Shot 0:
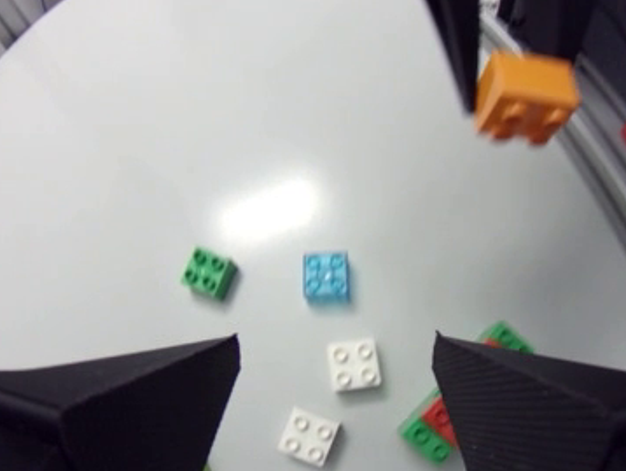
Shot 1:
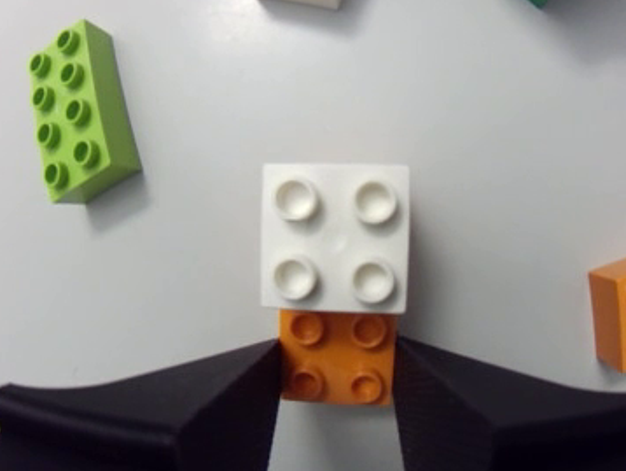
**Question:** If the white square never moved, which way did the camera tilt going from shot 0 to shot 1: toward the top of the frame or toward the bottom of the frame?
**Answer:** toward the bottom of the frame

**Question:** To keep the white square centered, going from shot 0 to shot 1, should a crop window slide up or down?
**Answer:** up

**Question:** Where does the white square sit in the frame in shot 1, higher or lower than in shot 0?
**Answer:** higher

